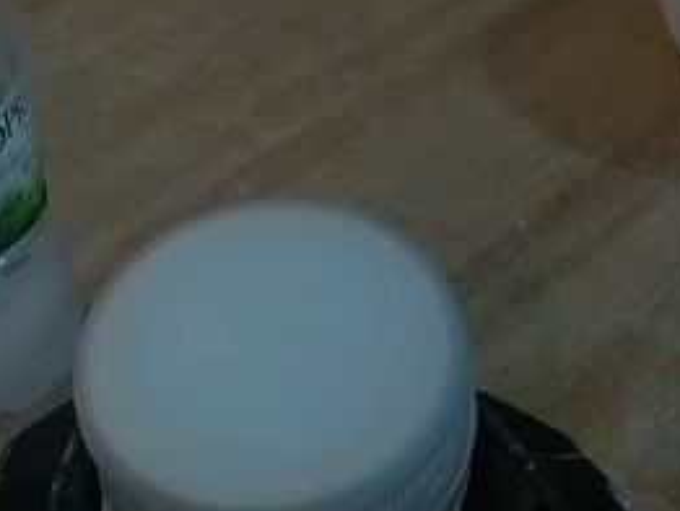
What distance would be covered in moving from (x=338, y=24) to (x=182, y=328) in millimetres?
384

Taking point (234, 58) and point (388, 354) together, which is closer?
point (388, 354)

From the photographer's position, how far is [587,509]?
8.6cm

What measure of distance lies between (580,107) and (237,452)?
346mm

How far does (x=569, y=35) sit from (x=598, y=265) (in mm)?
152

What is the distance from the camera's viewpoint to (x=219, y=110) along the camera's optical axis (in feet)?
1.341

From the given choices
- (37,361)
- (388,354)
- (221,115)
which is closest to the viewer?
(388,354)

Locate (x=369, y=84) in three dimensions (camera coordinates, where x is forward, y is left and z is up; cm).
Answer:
(42.3, -1.1, 6.9)

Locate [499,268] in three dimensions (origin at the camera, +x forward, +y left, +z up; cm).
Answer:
(33.5, -5.0, -0.4)

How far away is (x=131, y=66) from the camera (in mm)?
437

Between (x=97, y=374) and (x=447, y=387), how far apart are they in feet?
0.103

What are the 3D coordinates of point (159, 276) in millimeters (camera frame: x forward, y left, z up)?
(99, 18, -2)

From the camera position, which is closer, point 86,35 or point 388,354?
point 388,354

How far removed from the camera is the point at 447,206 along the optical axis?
14.15 inches

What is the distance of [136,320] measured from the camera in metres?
0.096

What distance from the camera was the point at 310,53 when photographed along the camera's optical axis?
0.443 metres

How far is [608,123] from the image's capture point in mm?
401

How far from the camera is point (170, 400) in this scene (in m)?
0.090

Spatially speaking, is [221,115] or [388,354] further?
[221,115]

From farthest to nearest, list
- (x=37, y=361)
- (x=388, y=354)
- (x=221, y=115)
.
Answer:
1. (x=221, y=115)
2. (x=37, y=361)
3. (x=388, y=354)

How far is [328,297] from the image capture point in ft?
0.316

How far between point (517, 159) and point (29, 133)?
190 mm
